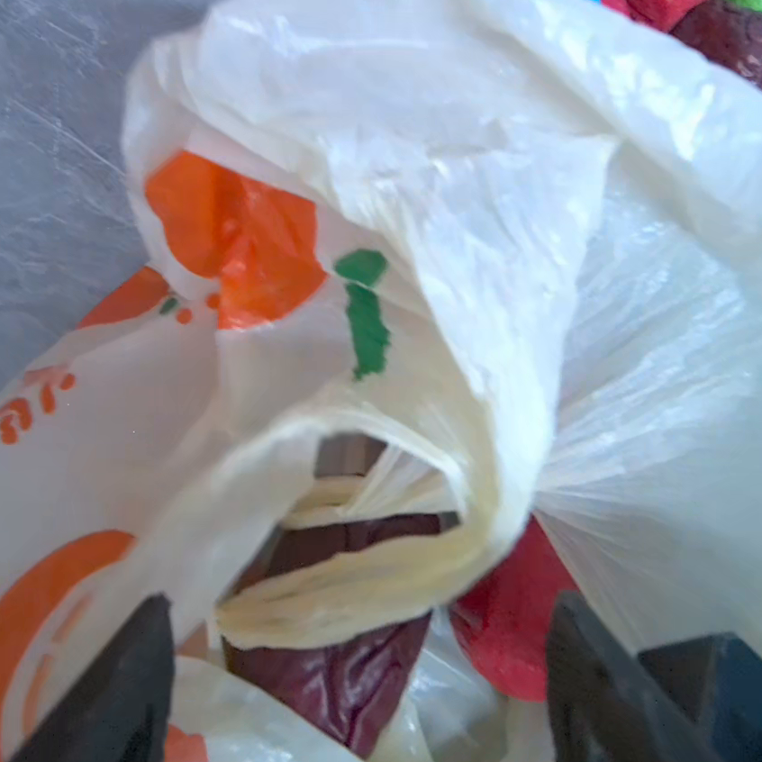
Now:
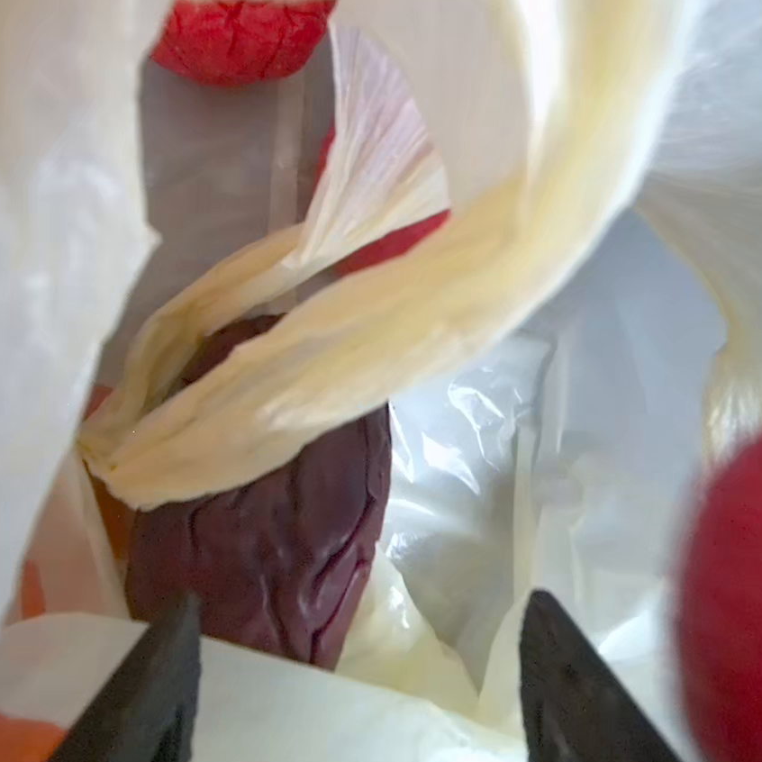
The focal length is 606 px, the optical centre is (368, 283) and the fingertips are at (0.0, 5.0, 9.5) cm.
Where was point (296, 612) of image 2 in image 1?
[343, 691]
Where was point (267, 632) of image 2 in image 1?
[319, 703]
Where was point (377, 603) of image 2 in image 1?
[401, 721]
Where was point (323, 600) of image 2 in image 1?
[362, 686]
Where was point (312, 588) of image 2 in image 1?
[354, 676]
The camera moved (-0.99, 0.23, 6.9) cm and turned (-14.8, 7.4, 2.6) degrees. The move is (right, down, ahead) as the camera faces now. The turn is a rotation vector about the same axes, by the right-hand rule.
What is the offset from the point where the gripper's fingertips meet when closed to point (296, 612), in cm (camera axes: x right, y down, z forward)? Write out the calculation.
Match in image 1: (343, 691)
Lens distortion: small, but non-square pixels can throw off triangulation
Depth ≈ 12.8 cm
Right of the camera ≈ -1.5 cm
Down from the camera ≈ 6.5 cm
Offset = (right, down, depth) - fingertips = (-1.5, 6.5, 12.8) - (0.0, 5.0, 9.5) = (-1.5, 1.5, 3.3) cm
If I closed now, would that point be between the fingertips? no
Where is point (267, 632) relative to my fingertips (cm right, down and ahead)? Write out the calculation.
Match in image 1: (319, 703)
Lens distortion: small, but non-square pixels can throw off triangulation
Depth ≈ 12.8 cm
Right of the camera ≈ -2.1 cm
Down from the camera ≈ 6.9 cm
Offset = (right, down, depth) - fingertips = (-2.1, 6.9, 12.8) - (0.0, 5.0, 9.5) = (-2.1, 1.9, 3.3) cm
If I closed now, would that point be between the fingertips? no
